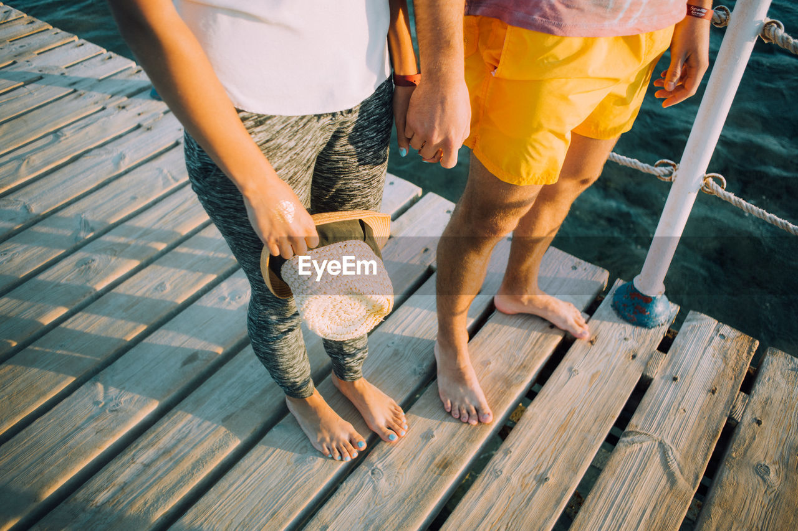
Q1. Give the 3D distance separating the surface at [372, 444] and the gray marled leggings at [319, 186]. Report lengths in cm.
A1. Close to 87.3 cm.

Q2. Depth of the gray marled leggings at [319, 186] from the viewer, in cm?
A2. I'd estimate 129.1 cm.

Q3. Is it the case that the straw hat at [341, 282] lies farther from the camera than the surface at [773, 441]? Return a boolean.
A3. False

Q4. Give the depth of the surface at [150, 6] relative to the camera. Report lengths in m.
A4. It's roughly 0.811 m from the lens.

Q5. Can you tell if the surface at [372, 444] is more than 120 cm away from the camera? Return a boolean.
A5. True

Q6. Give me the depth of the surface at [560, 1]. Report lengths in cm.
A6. Close to 115.1 cm.

